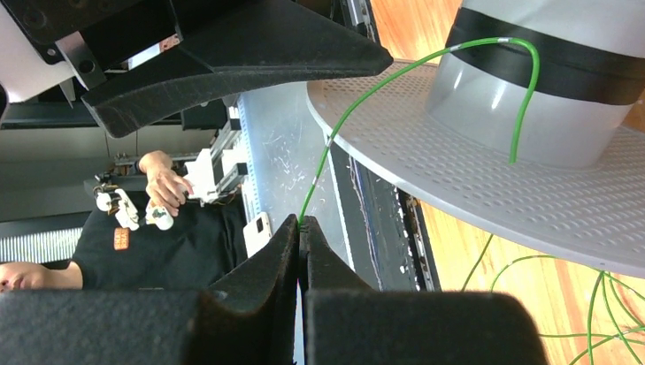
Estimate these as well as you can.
farther one between the spot at pixel (470,158) and the spot at pixel (116,234):
the spot at pixel (116,234)
larger camera distance the spot at pixel (25,216) or the spot at pixel (262,315):
the spot at pixel (25,216)
the spot at pixel (126,300) z-depth:
3.3 cm
the spot at pixel (556,267) observed depth:
27.5 cm
